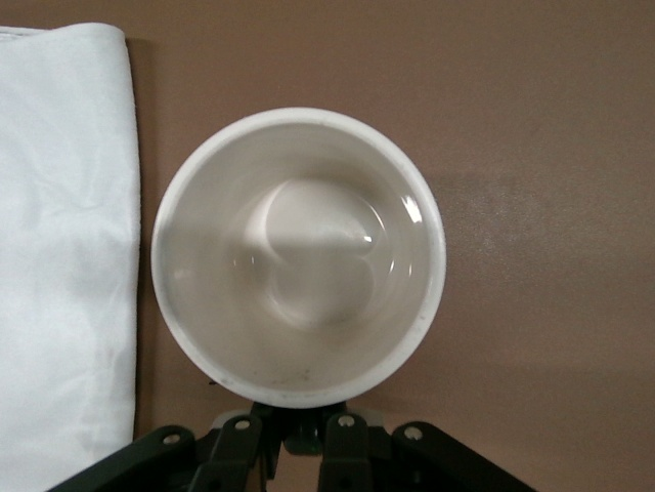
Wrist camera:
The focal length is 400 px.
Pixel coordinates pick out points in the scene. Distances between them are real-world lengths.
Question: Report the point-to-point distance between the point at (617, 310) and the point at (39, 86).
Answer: 32.5 centimeters

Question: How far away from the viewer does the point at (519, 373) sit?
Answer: 19.5 centimeters

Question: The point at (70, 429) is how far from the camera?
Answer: 21.4 centimeters

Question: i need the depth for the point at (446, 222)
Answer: 19.9 centimeters

